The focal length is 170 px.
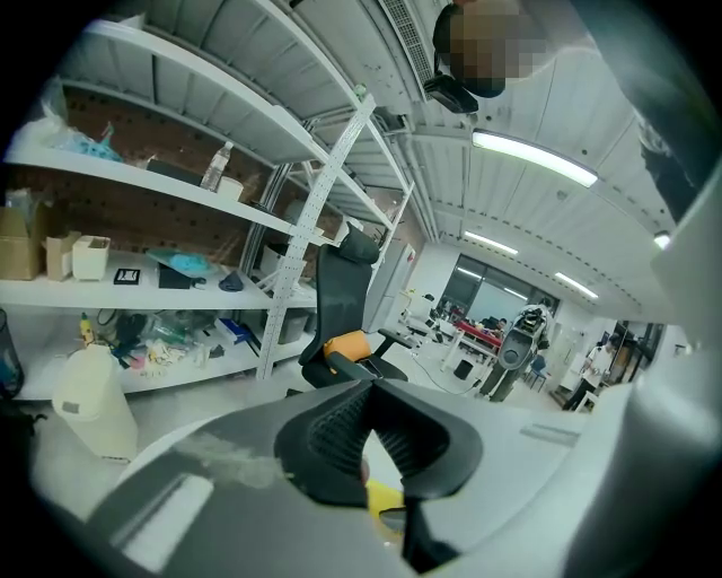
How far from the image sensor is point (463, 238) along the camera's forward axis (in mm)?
4035

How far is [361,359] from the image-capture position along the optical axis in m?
0.967

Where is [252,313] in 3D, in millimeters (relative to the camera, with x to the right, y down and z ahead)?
(-980, 179, 1323)

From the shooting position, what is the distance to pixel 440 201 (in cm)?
299.2

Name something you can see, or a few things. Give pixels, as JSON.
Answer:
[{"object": "white jug", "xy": [95, 400]}, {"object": "cob", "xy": [385, 495]}]

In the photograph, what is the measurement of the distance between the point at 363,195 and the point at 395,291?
172.3 centimetres

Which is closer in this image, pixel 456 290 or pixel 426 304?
pixel 426 304

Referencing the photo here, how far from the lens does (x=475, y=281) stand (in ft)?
13.478

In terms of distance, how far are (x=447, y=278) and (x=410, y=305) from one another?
2141mm

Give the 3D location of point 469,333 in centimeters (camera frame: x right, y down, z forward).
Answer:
(145.5, 56.6, 210.7)

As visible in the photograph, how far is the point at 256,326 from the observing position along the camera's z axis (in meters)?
1.266

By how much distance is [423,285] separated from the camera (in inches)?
179.67

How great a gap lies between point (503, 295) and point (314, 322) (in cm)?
477.1

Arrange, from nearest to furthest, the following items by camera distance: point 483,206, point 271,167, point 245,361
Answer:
point 245,361 → point 271,167 → point 483,206

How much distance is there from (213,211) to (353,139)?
1.006m

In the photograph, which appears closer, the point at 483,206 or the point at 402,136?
the point at 402,136

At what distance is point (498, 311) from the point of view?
3.848 m

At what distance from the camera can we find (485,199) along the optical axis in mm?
2183
